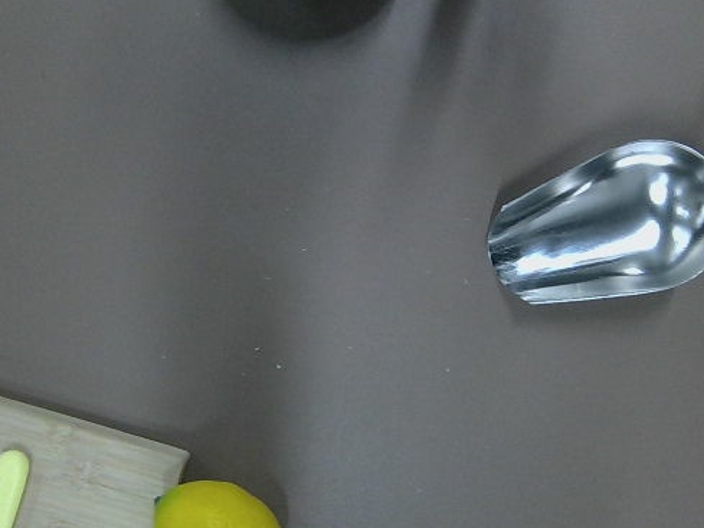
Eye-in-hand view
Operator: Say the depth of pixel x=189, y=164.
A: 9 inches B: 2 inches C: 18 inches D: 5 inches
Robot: C
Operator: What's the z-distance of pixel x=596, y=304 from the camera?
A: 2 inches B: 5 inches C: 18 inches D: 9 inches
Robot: C
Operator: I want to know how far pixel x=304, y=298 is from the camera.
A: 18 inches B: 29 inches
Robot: A
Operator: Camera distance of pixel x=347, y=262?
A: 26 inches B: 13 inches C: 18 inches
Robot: C
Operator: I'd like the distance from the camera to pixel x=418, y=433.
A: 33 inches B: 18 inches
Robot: B
